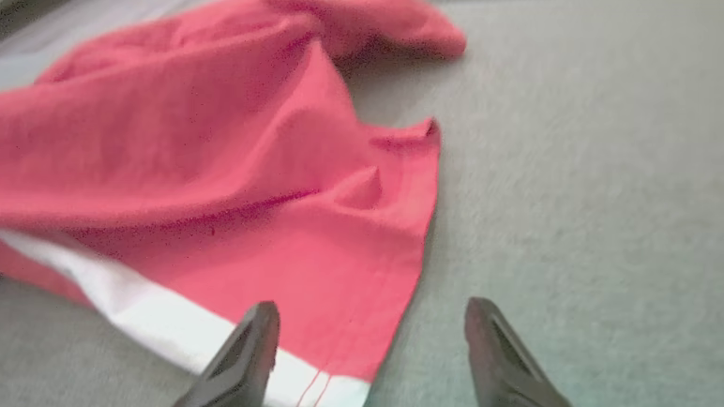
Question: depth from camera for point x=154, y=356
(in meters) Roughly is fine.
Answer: around 0.17 meters

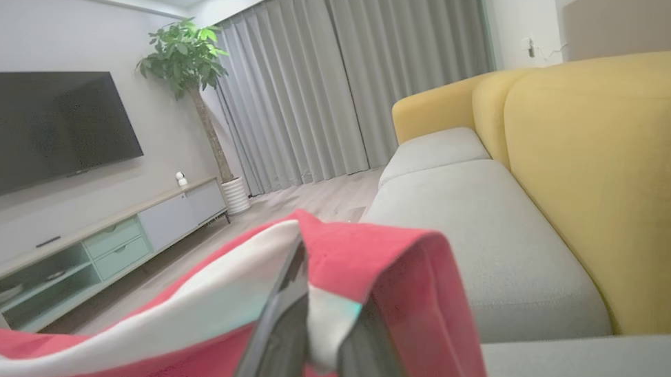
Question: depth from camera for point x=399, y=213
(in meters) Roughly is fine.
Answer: around 1.17 meters

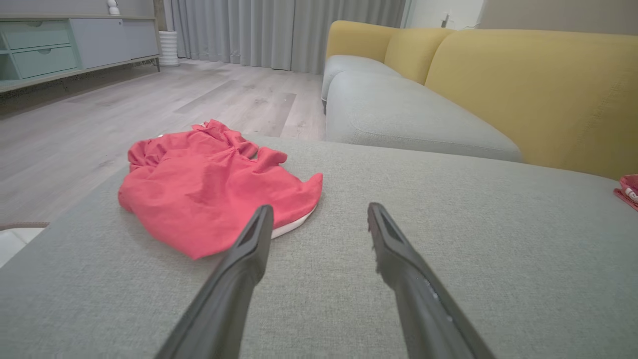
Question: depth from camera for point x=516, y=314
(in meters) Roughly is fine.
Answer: around 0.21 meters

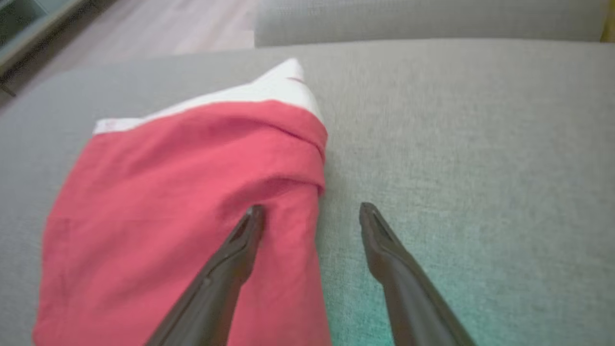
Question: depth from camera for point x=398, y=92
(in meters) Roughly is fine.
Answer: around 0.18 meters

